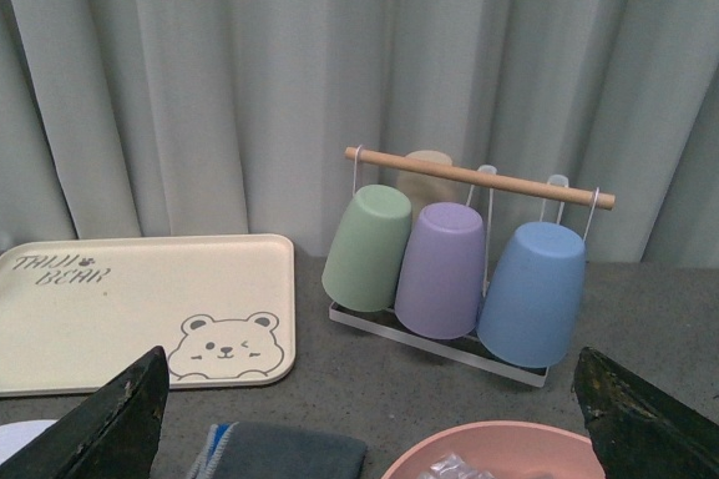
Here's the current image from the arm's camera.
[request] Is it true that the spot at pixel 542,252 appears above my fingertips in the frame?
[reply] yes
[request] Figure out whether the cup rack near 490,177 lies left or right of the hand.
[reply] right
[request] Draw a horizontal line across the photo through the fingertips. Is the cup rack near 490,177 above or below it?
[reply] above
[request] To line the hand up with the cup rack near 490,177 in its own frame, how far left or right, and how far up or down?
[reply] right by 14.9 cm; down by 10.5 cm
